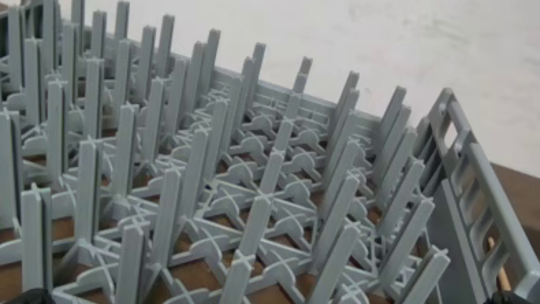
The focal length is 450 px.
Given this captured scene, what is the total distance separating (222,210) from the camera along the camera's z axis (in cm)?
35.7

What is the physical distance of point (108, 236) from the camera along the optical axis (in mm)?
305

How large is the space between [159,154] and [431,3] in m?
0.371

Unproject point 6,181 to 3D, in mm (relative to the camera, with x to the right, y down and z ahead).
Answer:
(-171, 19, 283)

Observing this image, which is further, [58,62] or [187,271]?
[58,62]

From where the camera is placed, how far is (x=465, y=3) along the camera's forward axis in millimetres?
531

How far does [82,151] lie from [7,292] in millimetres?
95

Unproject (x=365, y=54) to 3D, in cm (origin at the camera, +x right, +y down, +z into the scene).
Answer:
(12.3, -12.6, 57.8)

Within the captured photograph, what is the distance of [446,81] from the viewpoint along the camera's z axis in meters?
0.573

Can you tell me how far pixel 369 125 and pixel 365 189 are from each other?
13.4 centimetres

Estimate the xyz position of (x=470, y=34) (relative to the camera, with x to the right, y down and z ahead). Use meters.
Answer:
(0.245, -0.142, 0.545)

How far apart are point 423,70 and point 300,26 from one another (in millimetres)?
168

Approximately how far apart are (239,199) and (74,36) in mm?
258

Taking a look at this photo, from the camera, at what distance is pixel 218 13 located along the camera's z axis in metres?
0.591

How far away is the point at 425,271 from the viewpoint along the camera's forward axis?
0.848 feet

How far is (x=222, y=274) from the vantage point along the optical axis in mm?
302

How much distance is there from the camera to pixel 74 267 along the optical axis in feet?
0.923

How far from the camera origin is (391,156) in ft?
1.354

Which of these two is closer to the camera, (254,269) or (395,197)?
(254,269)

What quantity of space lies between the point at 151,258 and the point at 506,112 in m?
0.494

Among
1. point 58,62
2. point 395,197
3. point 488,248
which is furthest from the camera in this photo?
point 58,62

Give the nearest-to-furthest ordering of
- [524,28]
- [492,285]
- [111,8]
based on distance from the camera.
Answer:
[492,285] < [524,28] < [111,8]

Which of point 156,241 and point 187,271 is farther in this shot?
point 187,271
